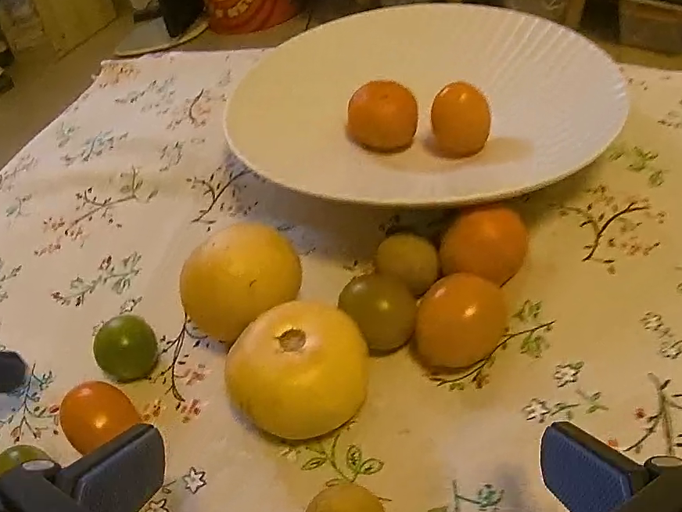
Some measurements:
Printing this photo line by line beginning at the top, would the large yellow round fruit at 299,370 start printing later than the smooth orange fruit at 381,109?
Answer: yes
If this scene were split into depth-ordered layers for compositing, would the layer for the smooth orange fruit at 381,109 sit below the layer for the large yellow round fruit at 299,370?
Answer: yes
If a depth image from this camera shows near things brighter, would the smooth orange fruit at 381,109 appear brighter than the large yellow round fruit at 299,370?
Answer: no
